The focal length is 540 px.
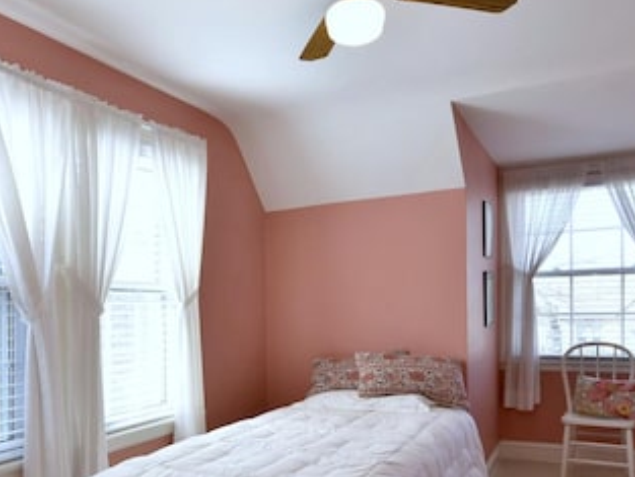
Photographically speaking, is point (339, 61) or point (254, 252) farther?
point (254, 252)

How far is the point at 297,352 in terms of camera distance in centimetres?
397

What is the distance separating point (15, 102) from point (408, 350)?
2.67 m

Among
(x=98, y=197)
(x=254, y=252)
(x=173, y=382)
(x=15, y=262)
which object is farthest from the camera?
(x=254, y=252)

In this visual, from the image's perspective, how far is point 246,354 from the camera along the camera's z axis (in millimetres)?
3814

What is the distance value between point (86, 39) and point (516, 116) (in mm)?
2566

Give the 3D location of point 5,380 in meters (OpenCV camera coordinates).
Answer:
(-1.34, 0.61, 2.23)

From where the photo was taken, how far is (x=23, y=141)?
2.31 m

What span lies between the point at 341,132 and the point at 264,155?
0.60 m

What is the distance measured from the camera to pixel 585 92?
3258 mm

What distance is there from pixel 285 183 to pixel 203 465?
2426mm

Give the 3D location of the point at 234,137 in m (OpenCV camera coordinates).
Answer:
(-0.59, -0.69, 3.89)

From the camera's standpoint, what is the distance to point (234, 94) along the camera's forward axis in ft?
10.9

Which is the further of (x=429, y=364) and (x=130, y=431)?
(x=429, y=364)

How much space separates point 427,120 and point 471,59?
60cm

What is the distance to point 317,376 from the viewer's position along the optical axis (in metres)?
3.63

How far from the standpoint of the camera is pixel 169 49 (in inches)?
108

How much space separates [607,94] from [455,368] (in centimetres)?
182

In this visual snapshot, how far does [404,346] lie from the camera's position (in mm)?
3672

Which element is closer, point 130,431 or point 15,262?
point 15,262

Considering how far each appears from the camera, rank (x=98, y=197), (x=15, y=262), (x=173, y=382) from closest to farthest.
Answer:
(x=15, y=262)
(x=98, y=197)
(x=173, y=382)

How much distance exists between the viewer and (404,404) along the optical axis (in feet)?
9.92

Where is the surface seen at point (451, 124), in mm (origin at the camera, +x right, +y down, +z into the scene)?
(810, -669, 3422)
